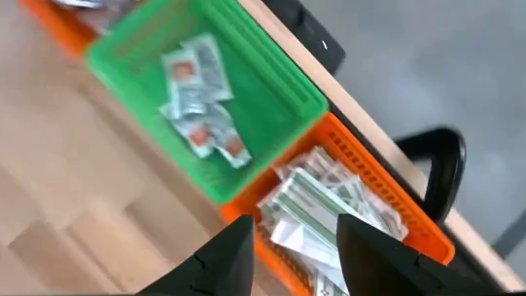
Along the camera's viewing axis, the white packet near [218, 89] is 28 cm out.
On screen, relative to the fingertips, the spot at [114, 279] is lower.
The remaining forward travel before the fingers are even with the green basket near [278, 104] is 20 cm.
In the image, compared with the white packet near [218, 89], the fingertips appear lower.
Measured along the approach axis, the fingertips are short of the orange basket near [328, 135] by 16 cm.
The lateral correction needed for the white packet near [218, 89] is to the left.
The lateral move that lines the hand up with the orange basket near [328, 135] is 4 cm to the right.
